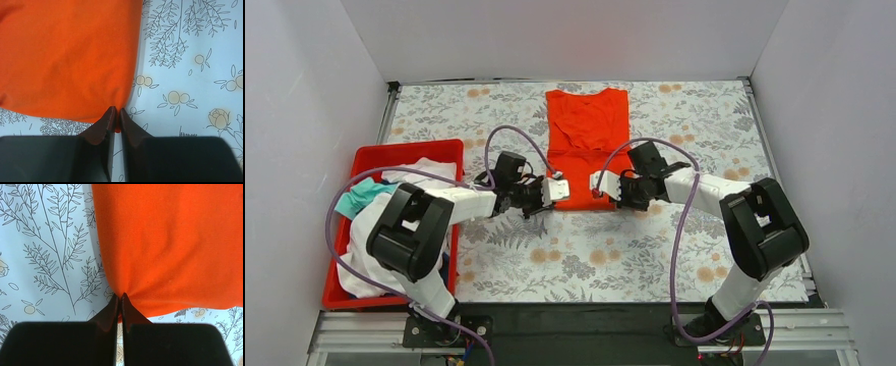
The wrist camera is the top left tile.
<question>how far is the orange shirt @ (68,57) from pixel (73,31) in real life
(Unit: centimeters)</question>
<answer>2.6 centimeters</answer>
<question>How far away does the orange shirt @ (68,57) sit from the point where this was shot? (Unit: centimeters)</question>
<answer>15.4 centimeters</answer>
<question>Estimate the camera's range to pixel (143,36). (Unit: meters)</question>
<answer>0.150 meters</answer>
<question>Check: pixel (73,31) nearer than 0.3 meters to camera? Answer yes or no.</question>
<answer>Yes</answer>
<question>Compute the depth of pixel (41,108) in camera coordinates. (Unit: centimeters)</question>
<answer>16.3 centimeters</answer>
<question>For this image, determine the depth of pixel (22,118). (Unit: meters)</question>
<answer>0.180 meters</answer>
